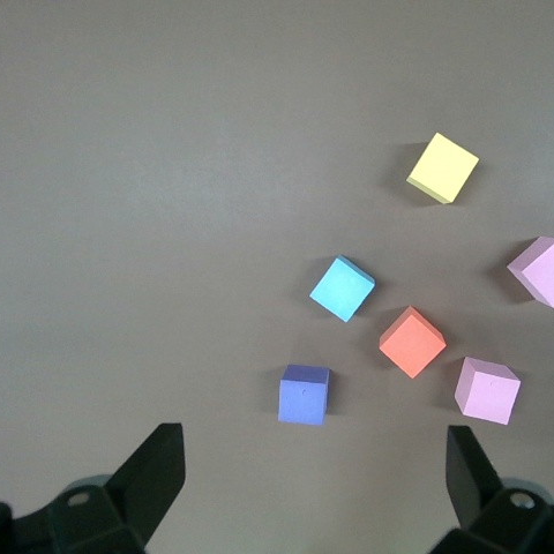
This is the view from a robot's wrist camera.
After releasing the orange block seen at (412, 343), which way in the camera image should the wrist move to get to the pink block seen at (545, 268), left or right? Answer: right
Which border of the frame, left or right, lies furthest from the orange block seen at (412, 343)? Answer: left
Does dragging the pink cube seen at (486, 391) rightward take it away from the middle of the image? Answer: yes
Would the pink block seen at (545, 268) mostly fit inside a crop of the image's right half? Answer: yes
